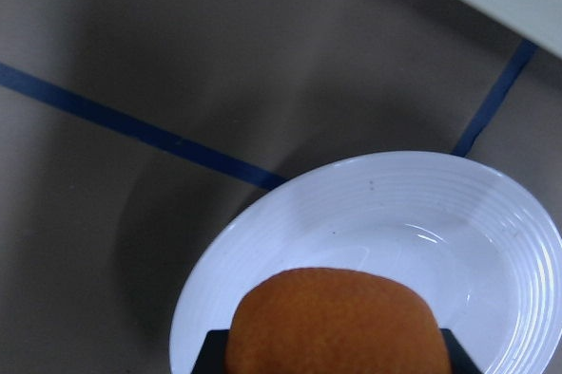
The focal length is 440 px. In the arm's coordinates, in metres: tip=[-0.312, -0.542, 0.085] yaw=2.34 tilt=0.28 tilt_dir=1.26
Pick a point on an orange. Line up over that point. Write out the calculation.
Orange: pixel (339, 344)
Spot straight below the gripper: (295, 252)
Error right in the image ≈ 0.000 m
Error up in the image ≈ 0.021 m, after correcting for the viewing angle (in raw pixels, the point is below the landing spot)
Image right, in the arm's axes = (cos(yaw), sin(yaw)) = (cos(2.34), sin(2.34)) = (-0.696, 0.718)
Image up, in the arm's axes = (-sin(yaw), cos(yaw)) = (-0.718, -0.696)
Move = error right * image right + error up * image up = 0.000 * (-0.696, 0.718) + 0.021 * (-0.718, -0.696) = (-0.015, -0.015) m
New position = tip + move = (-0.312, -0.542) + (-0.015, -0.015) = (-0.327, -0.557) m
Distance to move = sqrt((-0.015)^2 + (-0.015)^2) = 0.021 m
Already lined up (within 0.02 m)? 0.021 >= 0.02, so no
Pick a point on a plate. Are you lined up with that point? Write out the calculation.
Plate: pixel (439, 224)
Spot straight below the gripper: (295, 252)
Error right in the image ≈ 0.079 m
Error up in the image ≈ 0.010 m
Image right, in the arm's axes = (cos(yaw), sin(yaw)) = (cos(2.34), sin(2.34)) = (-0.696, 0.718)
Image up, in the arm's axes = (-sin(yaw), cos(yaw)) = (-0.718, -0.696)
Move = error right * image right + error up * image up = 0.079 * (-0.696, 0.718) + 0.010 * (-0.718, -0.696) = (-0.062, 0.050) m
New position = tip + move = (-0.312, -0.542) + (-0.062, 0.050) = (-0.374, -0.492) m
Distance to move = sqrt((-0.062)^2 + 0.050^2) = 0.080 m
Lined up (within 0.02 m)? 0.080 >= 0.02, so no
